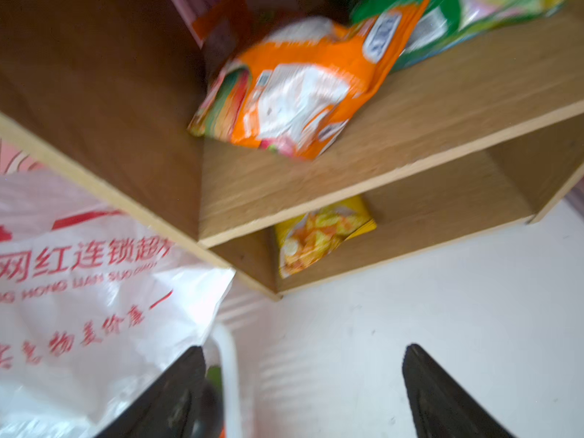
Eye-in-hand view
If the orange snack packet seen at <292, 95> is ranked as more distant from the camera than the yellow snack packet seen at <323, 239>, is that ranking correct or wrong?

wrong

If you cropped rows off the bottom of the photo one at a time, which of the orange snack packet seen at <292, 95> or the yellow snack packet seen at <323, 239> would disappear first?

the yellow snack packet

